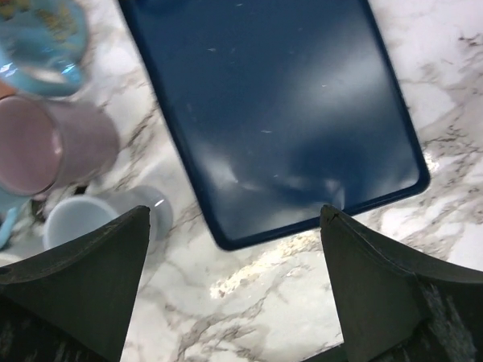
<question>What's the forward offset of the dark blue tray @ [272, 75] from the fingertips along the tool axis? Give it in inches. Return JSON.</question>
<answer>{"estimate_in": 7.2}</answer>
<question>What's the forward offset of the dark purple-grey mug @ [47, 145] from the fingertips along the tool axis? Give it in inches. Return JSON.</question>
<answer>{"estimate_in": 6.4}</answer>
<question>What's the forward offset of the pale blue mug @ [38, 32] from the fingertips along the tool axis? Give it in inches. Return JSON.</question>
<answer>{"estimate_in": 7.5}</answer>
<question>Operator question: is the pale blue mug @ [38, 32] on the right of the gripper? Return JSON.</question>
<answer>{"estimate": false}</answer>
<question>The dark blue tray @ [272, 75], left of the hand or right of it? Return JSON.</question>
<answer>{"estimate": "right"}</answer>
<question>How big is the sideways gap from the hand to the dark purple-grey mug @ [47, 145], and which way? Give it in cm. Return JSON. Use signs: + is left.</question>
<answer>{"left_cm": 21.0}</answer>
